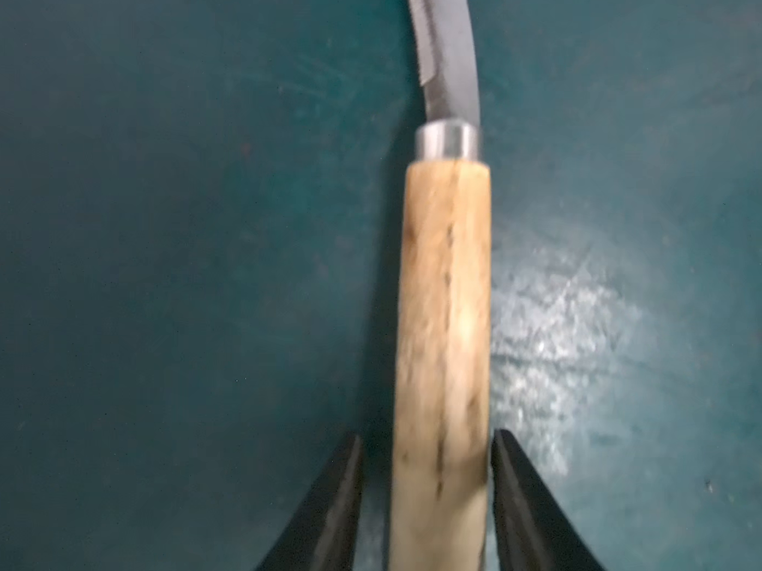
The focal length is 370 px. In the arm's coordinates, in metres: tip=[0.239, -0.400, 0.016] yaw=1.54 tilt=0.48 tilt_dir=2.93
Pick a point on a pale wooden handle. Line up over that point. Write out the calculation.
Pale wooden handle: at (438, 504)
Where the gripper would land: (428, 459)
Offset right in the image ≈ 0.001 m
Offset up in the image ≈ 0.000 m
Image right, in the arm's axes = (cos(yaw), sin(yaw)) = (cos(1.54), sin(1.54)) = (0.031, 1.000)
Image up, in the arm's axes = (-sin(yaw), cos(yaw)) = (-1.000, 0.031)
Move = offset right × image right + offset up × image up = 0.001 × (0.031, 1.000) + 0.000 × (-1.000, 0.031) = (0.000, 0.001) m
New position = tip + move = (0.239, -0.400) + (0.000, 0.001) = (0.239, -0.399) m
Length of the move = √(0.000² + 0.001²) = 0.001 m
Lined up before moving (within 0.02 m)? 0.001 < 0.02, so yes
